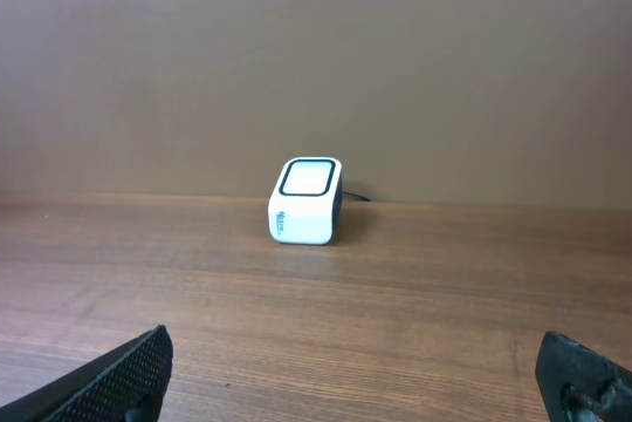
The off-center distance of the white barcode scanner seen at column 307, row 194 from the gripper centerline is 68 mm left.
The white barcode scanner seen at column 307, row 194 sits 522 mm from the camera.
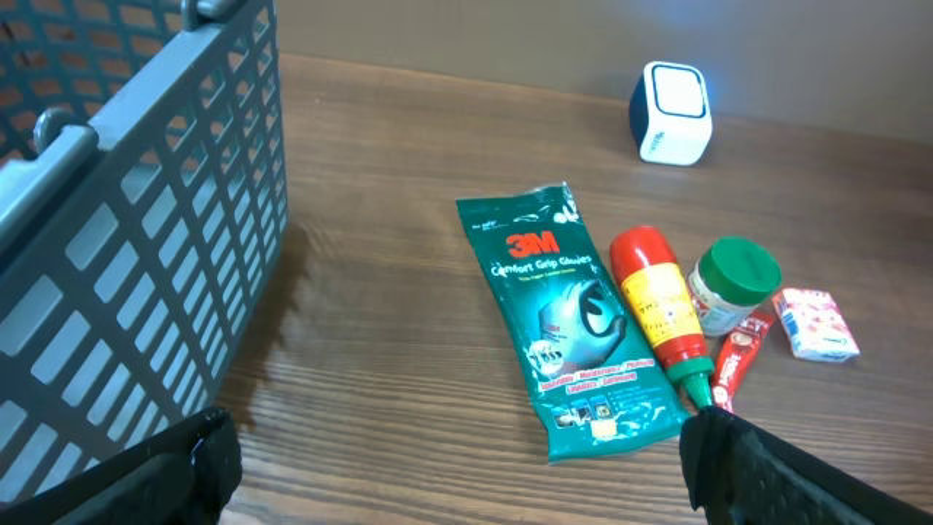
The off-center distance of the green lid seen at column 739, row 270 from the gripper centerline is 245 mm right.
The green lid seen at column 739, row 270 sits 425 mm from the camera.
